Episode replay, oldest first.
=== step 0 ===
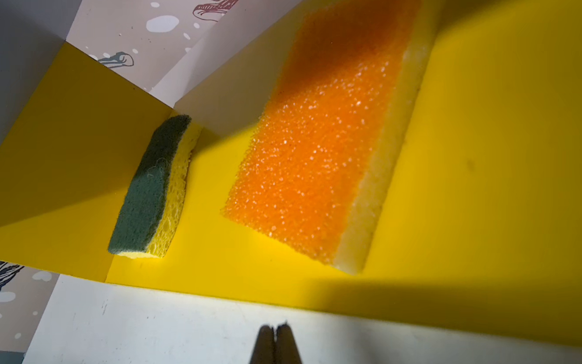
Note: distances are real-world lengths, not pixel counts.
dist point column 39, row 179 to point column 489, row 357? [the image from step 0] 33.0 centimeters
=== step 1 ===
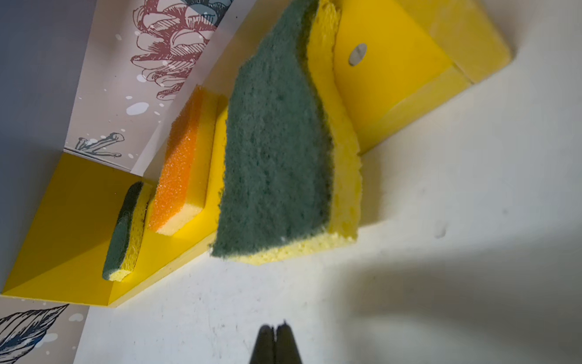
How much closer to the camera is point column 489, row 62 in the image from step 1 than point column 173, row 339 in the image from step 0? 10.2 centimeters
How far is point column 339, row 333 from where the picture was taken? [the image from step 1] 11.0 centimeters
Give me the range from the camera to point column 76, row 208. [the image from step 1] 42.7 centimeters
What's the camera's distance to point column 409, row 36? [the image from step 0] 10.9 centimeters
